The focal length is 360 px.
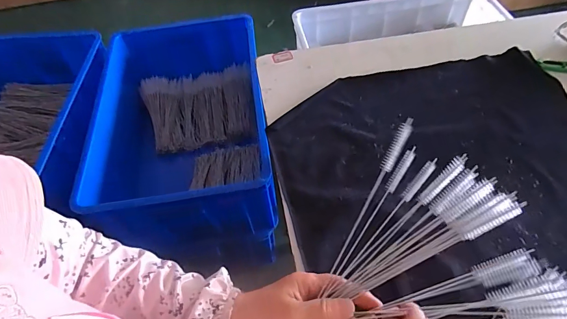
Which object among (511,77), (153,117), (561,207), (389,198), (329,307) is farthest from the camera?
(153,117)

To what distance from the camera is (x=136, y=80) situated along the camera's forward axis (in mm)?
1150

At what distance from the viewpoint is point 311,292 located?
0.340 metres

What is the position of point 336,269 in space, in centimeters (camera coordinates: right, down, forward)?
(5.2, 10.7, 35.0)

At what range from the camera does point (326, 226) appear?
467mm

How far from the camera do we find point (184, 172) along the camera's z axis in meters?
1.033

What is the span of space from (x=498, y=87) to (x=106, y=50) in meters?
1.034

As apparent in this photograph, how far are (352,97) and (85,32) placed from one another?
2.918 feet

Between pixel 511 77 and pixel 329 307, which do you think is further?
pixel 511 77

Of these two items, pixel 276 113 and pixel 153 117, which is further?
pixel 153 117

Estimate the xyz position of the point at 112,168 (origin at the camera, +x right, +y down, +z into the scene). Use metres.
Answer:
(-0.484, 0.025, 1.024)

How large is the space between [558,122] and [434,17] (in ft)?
2.330

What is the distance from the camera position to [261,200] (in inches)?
35.08

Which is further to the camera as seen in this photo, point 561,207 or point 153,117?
point 153,117

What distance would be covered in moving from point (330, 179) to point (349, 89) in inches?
7.36

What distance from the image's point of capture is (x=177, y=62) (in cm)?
115.1

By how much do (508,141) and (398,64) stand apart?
21.5 cm

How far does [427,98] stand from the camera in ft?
1.932

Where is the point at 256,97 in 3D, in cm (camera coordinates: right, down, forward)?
(-6.7, -15.6, 91.3)

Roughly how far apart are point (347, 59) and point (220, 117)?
1.938 ft

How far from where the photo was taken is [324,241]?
1.507 feet

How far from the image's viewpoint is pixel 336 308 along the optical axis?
32.4 centimetres

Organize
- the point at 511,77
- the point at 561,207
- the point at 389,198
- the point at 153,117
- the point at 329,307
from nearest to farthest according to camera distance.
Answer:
the point at 329,307 → the point at 389,198 → the point at 561,207 → the point at 511,77 → the point at 153,117
